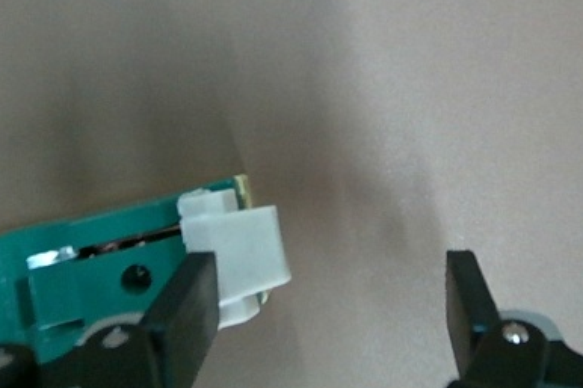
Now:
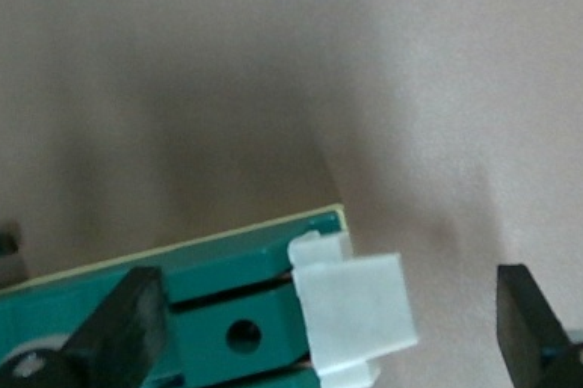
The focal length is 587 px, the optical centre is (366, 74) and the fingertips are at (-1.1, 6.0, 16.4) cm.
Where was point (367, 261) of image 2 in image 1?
[246, 212]
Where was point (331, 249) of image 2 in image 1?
[215, 203]
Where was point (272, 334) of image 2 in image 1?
[160, 277]
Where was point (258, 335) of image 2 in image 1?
[149, 279]
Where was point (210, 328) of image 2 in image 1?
[107, 272]
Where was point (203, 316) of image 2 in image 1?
[101, 261]
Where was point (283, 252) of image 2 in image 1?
[173, 206]
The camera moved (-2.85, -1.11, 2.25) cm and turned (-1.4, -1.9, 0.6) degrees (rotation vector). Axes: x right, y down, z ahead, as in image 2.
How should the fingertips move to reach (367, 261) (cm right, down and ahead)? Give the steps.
Same point in image 1: (246, 212)
Lens distortion: small
Without the rotation = (246, 212) rotated by (1.4, 1.9, -0.6) degrees = (268, 197)
Parallax in x = 268 - 367 = -99 px
Pixels from centre = 268 - 366 = -98 px
Depth = (focal length * move right - pixels from centre * move ahead) / parallax = (587 * (-2.85) - (-98) * 2.25) / (-99) = (-1672.95 - (-220.5)) / (-99) = -1452.45 / (-99) = 14.7 cm
Right of the camera = (x - centre x) * depth / focal length = (367 - 366) * 14.7 / 587 = 0.0 cm
Down from the camera = (y - centre y) * depth / focal length = (261 - 74) * 14.7 / 587 = 4.7 cm
From the fingertips = (right, down, depth) - fingertips = (0.0, 4.7, 14.7) - (-1.1, 6.0, 16.4) = (1.1, -1.3, -1.7) cm
Between the fingers? maybe
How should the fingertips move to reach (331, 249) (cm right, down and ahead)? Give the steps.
Same point in image 1: (215, 203)
Lens distortion: small
Without the rotation = (215, 203) rotated by (1.4, 1.9, -0.6) degrees = (238, 189)
Parallax in x = 238 - 331 = -93 px
Pixels from centre = 238 - 366 = -128 px
Depth = (focal length * move right - pixels from centre * move ahead) / parallax = (587 * (-2.85) - (-128) * 2.25) / (-93) = (-1672.95 - (-288)) / (-93) = -1384.95 / (-93) = 14.9 cm
Right of the camera = (x - centre x) * depth / focal length = (331 - 366) * 14.9 / 587 = -0.9 cm
Down from the camera = (y - centre y) * depth / focal length = (249 - 74) * 14.9 / 587 = 4.4 cm
From the fingertips = (right, down, depth) - fingertips = (-0.9, 4.4, 14.9) - (-1.1, 6.0, 16.4) = (0.2, -1.6, -1.5) cm
Between the fingers? maybe
